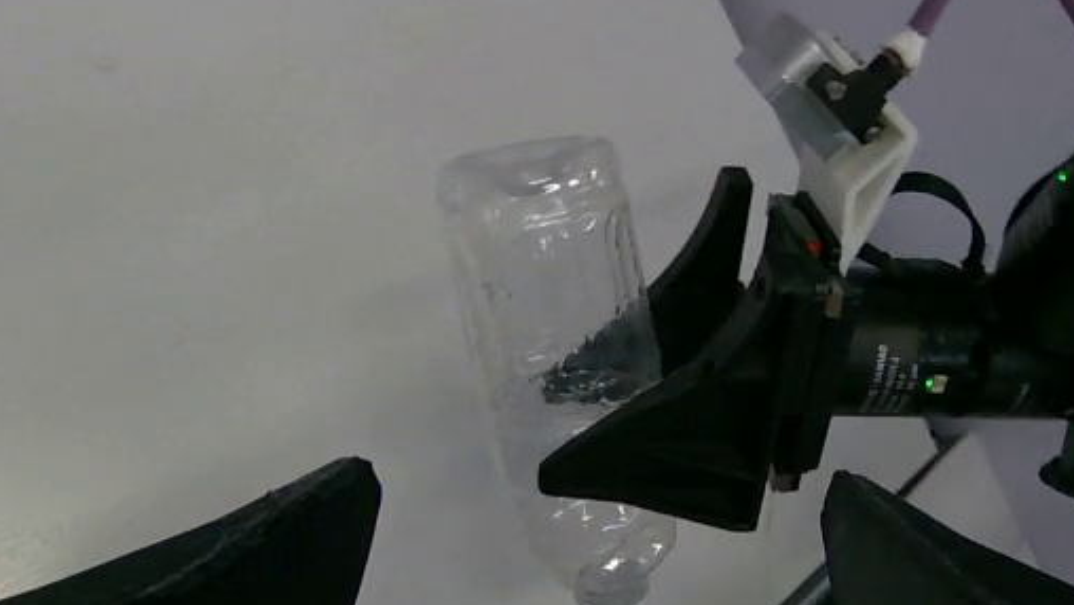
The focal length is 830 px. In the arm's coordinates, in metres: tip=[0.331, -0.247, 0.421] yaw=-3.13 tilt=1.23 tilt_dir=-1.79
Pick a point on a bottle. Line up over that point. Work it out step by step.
Bottle: pixel (548, 273)
Spot straight below the gripper: (240, 575)
Error right in the image ~ 0.044 m
Error up in the image ~ 0.090 m
Image right, in the arm's axes = (cos(yaw), sin(yaw)) = (cos(-3.13), sin(-3.13)) = (-1.000, -0.012)
Image up, in the arm's axes = (-sin(yaw), cos(yaw)) = (0.012, -1.000)
Move = error right * image right + error up * image up = 0.044 * (-1.000, -0.012) + 0.090 * (0.012, -1.000) = (-0.043, -0.091) m
Target = tip + move = (0.331, -0.247) + (-0.043, -0.091) = (0.288, -0.338) m
Distance to move = sqrt((-0.043)**2 + (-0.091)**2) = 0.101 m
Lined up already (within 0.02 m)? 0.101 >= 0.02, so no
